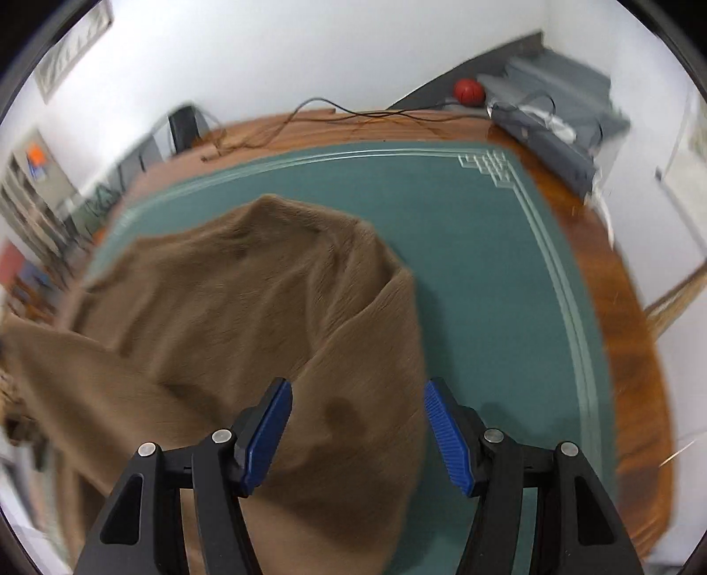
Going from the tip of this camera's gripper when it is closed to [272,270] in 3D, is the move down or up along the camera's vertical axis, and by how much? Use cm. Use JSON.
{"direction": "up", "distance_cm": 6.6}

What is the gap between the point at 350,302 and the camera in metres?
0.162

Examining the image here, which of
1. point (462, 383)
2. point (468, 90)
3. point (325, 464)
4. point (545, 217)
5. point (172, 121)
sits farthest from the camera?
point (172, 121)

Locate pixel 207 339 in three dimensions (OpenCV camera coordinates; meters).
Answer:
(-0.107, 0.022, 0.174)

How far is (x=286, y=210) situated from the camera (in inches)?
7.85

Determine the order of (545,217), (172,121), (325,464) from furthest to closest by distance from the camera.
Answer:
(172,121)
(545,217)
(325,464)

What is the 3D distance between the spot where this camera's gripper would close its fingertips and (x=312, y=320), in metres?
0.058

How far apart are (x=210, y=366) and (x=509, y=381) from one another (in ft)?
0.639

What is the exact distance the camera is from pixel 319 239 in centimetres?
19.9

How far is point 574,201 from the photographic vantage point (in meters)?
0.204

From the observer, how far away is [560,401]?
0.126 metres

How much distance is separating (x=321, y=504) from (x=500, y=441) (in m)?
0.092

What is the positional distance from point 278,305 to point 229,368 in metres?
0.055

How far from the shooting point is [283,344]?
0.168m

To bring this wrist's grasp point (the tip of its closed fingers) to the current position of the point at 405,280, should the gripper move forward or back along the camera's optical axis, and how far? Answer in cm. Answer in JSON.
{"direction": "forward", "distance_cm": 3.4}

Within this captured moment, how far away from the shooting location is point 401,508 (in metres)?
0.108

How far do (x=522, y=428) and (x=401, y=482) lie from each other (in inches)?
3.05

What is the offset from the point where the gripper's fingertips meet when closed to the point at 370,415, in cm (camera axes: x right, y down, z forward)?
(0.6, 1.7, 0.1)

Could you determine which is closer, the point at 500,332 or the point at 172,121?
the point at 500,332

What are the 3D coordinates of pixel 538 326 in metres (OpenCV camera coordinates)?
(0.123, 0.012, 0.153)

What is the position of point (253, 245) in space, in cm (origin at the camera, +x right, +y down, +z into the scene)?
(-8.6, -5.3, 21.1)

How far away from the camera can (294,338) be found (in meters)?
0.170

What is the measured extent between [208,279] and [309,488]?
178 millimetres

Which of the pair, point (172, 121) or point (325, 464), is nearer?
point (325, 464)

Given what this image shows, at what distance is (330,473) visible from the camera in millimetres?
116

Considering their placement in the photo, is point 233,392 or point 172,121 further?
point 172,121

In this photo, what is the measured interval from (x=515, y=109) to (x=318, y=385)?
19.80 inches
